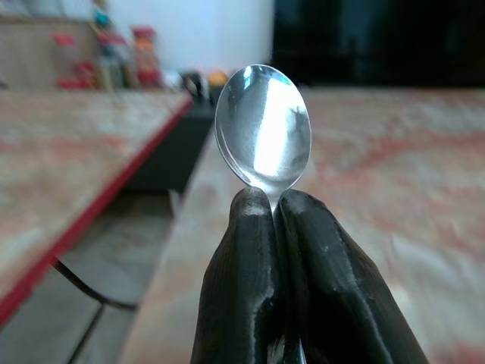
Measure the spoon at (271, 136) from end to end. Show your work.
True size ≈ 4.6 cm
Edge pixels: (224, 88), (303, 168)
Size in pixels = √((303 - 224)² + (168 - 88)²) = 112 px
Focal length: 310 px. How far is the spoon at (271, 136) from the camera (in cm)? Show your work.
Depth = focal length · true size / size in pixels = 310 · 4.6 / 112 = 12.7 cm
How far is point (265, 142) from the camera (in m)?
0.121
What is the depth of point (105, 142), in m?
0.492
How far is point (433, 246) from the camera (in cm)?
27.2
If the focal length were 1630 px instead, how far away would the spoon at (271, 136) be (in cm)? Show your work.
Depth = focal length · true size / size in pixels = 1630 · 4.6 / 112 = 66.9 cm
